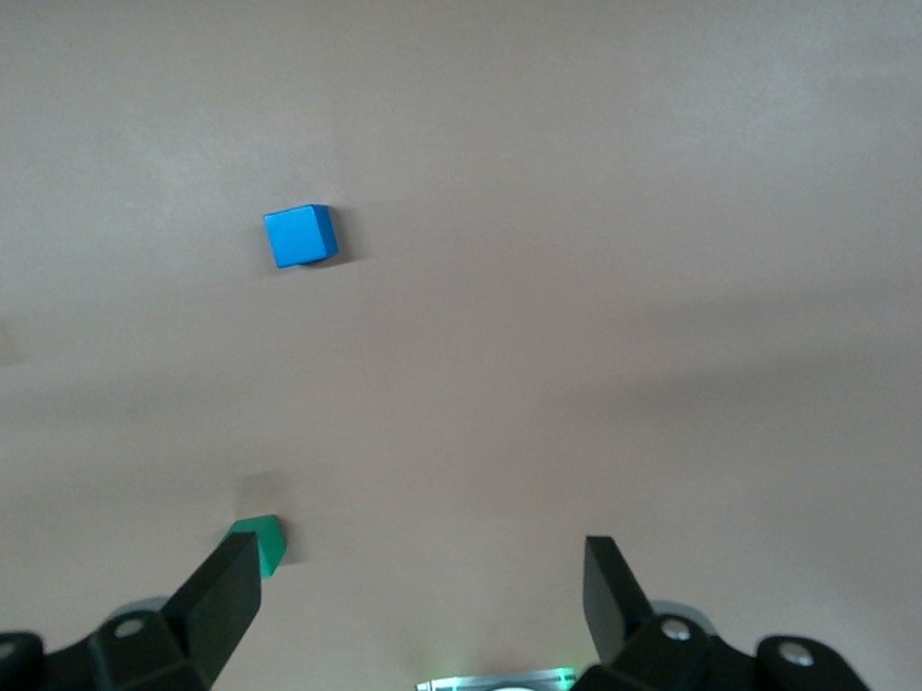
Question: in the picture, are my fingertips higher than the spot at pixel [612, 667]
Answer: Yes

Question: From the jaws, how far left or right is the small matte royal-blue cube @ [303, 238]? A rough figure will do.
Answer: 133 mm to the left

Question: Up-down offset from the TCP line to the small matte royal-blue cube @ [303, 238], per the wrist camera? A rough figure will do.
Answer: 119 mm up

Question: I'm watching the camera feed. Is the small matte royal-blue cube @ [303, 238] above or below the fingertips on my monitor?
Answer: Above

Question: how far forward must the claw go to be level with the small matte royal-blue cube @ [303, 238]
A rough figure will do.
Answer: Approximately 360 mm

